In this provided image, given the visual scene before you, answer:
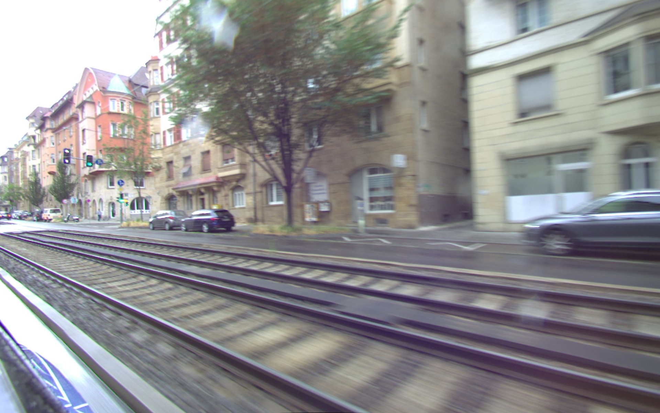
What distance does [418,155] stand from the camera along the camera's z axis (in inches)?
686

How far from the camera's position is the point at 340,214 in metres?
19.9

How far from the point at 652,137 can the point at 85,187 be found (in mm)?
64534

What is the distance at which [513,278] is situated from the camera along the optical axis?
14.0 m

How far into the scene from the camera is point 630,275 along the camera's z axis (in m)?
6.79

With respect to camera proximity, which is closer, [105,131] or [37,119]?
[105,131]

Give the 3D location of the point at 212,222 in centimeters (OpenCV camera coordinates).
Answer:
(-675, 99, 2069)

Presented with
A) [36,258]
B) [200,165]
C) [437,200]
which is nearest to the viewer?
[36,258]

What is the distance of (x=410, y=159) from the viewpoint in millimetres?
17035

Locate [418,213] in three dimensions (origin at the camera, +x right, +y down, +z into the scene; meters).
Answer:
(4.67, 0.39, 17.17)

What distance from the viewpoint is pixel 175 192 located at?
32.2m

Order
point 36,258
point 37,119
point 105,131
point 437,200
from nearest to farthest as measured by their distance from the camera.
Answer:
1. point 36,258
2. point 437,200
3. point 105,131
4. point 37,119

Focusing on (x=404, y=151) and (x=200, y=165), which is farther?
(x=200, y=165)

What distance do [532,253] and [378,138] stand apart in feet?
24.8

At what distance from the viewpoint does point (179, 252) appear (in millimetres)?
13273

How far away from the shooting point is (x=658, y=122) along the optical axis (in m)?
10.9

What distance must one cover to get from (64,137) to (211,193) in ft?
165

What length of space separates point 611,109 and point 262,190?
19.4 metres

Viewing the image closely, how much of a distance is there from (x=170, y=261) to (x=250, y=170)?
15.6 metres

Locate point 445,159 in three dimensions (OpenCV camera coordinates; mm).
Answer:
(7084, -2620, 20129)

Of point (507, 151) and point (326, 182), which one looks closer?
point (507, 151)

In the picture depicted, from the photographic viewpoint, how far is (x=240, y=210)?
26651 mm

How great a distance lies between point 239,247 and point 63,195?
156ft
